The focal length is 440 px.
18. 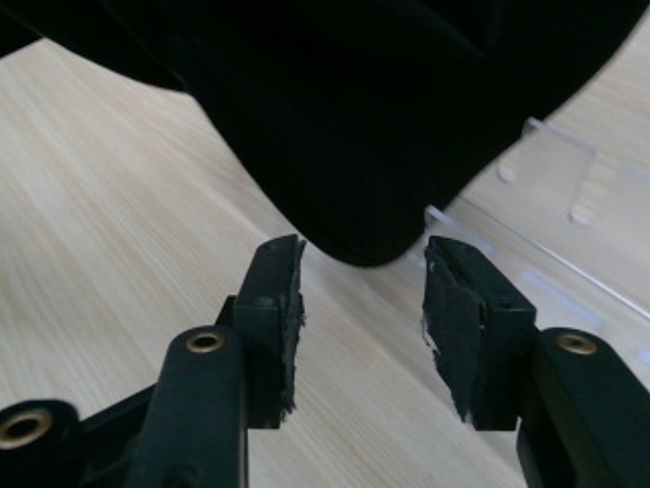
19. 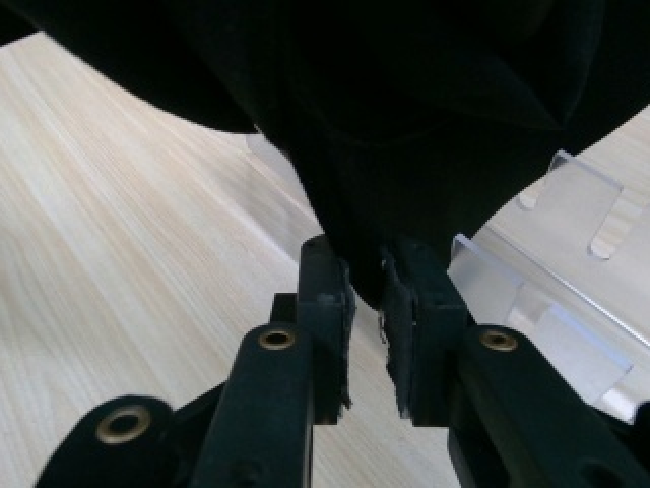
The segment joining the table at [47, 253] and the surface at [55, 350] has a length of 62 millimetres.
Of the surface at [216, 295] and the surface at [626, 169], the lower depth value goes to the surface at [216, 295].
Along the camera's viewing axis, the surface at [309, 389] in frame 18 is 198 millimetres out.
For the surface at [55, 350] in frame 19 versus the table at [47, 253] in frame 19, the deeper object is the table at [47, 253] in frame 19.
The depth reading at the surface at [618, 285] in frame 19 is 218 millimetres.
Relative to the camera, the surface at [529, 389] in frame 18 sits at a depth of 71 millimetres.
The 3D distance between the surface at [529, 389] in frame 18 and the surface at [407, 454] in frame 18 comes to 126 millimetres.
